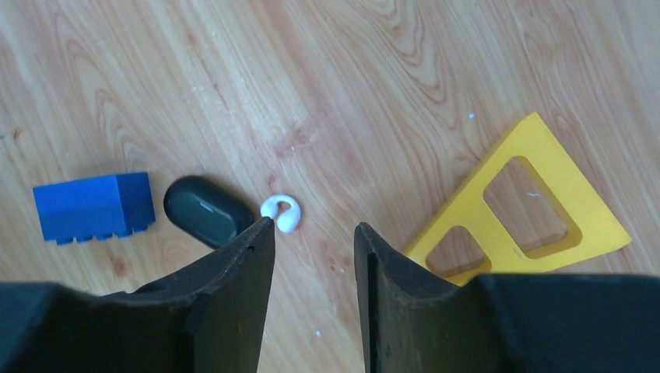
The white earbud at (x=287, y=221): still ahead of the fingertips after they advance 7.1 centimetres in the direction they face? no
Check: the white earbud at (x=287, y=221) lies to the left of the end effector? yes
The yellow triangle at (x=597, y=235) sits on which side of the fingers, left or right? right
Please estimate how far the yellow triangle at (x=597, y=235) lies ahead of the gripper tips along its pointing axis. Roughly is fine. 0.02 metres
